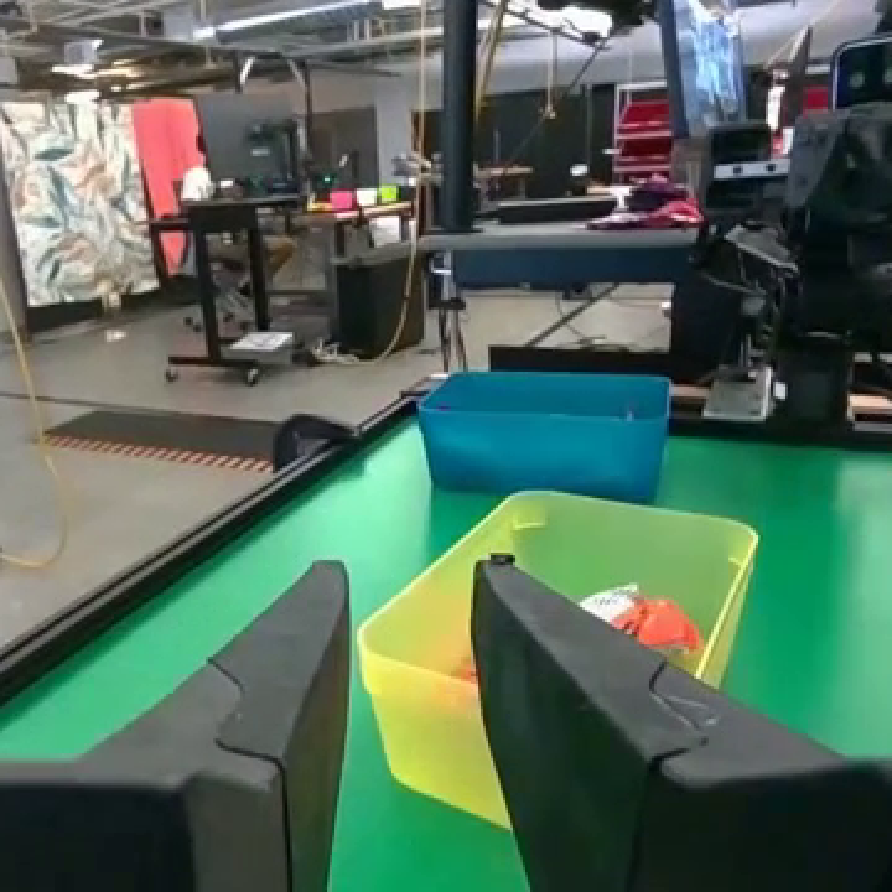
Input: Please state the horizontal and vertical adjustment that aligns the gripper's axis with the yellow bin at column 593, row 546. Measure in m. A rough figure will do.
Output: 0.13 m to the right, then 0.14 m down.
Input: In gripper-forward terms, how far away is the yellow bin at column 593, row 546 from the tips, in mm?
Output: 296 mm.
